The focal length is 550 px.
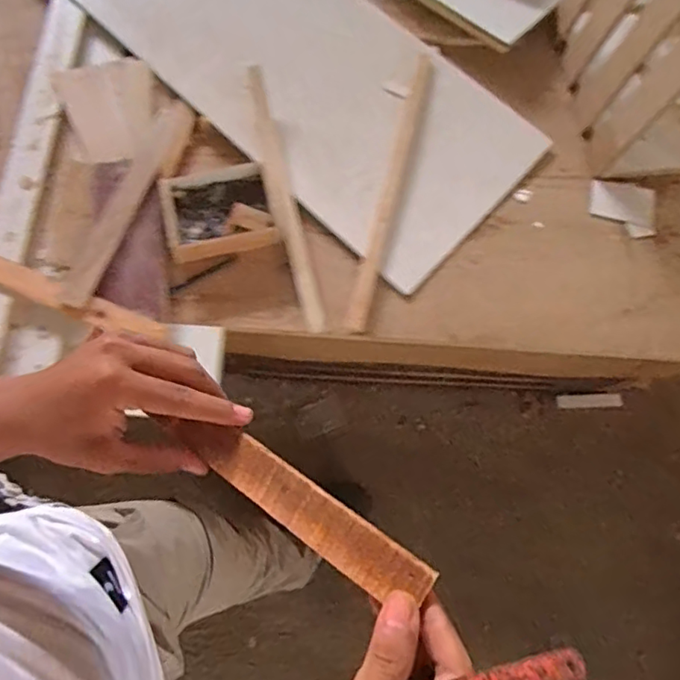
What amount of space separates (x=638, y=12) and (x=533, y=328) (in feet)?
1.292

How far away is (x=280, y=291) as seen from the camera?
718mm

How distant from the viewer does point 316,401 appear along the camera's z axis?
56.54 inches

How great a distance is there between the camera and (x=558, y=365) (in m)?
1.338

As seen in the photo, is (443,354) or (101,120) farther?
(443,354)

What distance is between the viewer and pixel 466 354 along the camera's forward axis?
1339 mm

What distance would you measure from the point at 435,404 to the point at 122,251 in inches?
37.85

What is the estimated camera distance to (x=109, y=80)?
72.2 centimetres

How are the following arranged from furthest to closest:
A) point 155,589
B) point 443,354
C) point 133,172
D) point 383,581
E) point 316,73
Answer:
point 443,354, point 316,73, point 133,172, point 155,589, point 383,581

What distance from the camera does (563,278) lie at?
0.745 m

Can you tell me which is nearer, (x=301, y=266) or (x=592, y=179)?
(x=301, y=266)

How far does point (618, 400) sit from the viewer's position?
4.886 ft

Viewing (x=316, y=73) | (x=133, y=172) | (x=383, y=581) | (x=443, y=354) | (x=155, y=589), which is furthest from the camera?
(x=443, y=354)

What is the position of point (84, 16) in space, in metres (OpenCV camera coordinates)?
(-0.391, -0.494, 0.772)

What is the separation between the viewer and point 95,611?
455mm

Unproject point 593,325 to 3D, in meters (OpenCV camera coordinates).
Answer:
(0.311, -0.023, 0.732)

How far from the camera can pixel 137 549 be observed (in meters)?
0.556

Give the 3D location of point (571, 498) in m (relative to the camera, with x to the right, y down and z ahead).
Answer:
(0.556, 0.380, 1.471)

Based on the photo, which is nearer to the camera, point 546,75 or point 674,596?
point 546,75

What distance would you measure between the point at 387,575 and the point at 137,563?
33.6 centimetres

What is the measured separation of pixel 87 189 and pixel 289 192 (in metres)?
0.269

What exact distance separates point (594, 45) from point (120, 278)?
70.2 centimetres

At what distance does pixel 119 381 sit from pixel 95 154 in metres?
0.517
